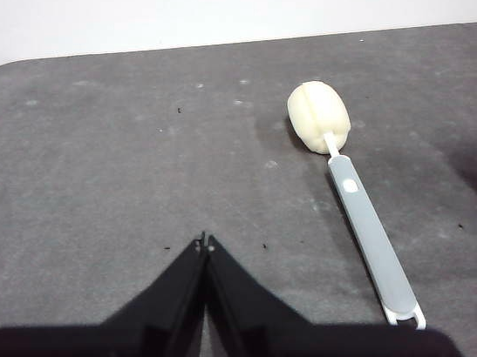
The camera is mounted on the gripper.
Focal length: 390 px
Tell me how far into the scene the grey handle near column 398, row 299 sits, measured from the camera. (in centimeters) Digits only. 23.1
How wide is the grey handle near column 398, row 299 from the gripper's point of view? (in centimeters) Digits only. 1.8
